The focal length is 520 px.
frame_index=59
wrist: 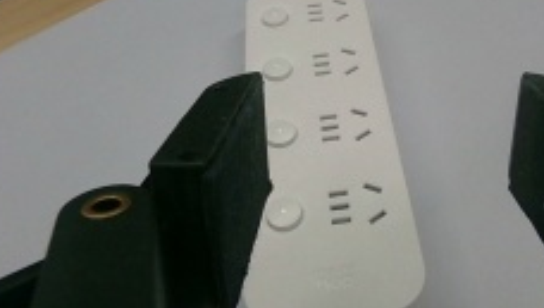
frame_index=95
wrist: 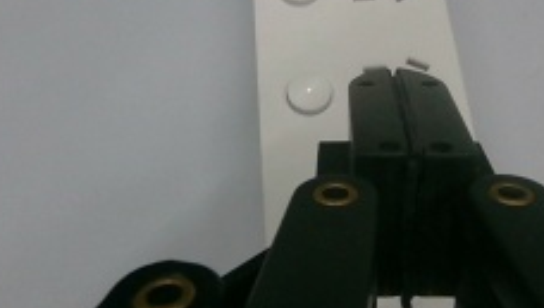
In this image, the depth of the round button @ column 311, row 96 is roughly 168 millimetres.
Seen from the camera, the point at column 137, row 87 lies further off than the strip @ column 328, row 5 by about 33 millimetres.
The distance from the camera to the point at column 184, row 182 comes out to 198 millimetres.
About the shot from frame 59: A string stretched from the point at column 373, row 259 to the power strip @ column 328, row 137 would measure 63 millimetres.
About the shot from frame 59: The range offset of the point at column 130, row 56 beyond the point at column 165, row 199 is 259 millimetres.
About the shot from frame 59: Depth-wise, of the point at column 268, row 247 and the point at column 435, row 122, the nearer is the point at column 268, row 247.
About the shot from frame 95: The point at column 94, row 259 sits 192 millimetres from the camera.
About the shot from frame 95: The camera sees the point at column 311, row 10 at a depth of 182 millimetres.
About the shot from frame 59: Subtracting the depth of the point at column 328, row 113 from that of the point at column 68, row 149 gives 59 millimetres.
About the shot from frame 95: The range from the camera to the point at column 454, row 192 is 81 millimetres.
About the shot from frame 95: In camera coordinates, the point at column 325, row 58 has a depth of 174 millimetres.
